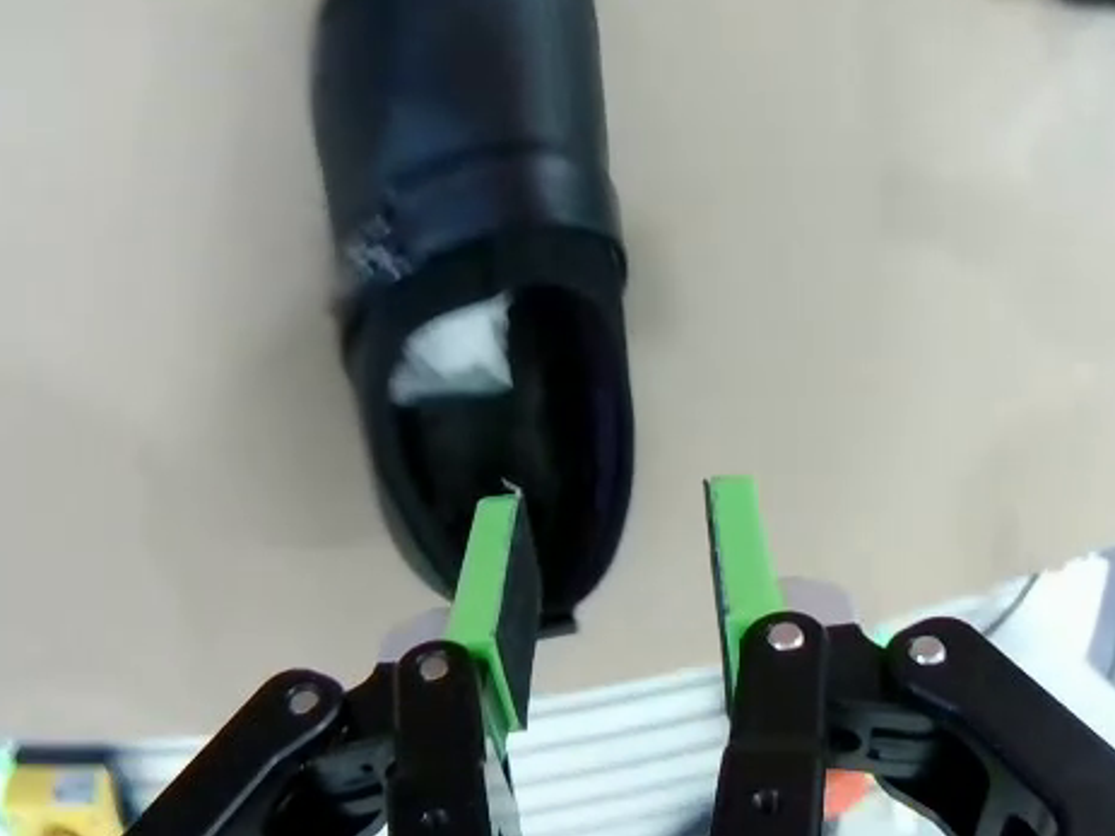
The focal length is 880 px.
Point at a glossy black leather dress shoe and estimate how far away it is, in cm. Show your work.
Location: (456, 39)
Opposite edges: (331, 212), (611, 181)
Size in pixels = sqrt((611 - 331)**2 + (212 - 181)**2) = 282 px
True size ~ 8.1 cm
Depth = focal length * true size / size in pixels = 880 * 8.1 / 282 = 25.3 cm
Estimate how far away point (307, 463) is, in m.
0.302
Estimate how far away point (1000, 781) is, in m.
0.077
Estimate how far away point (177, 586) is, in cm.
29.6
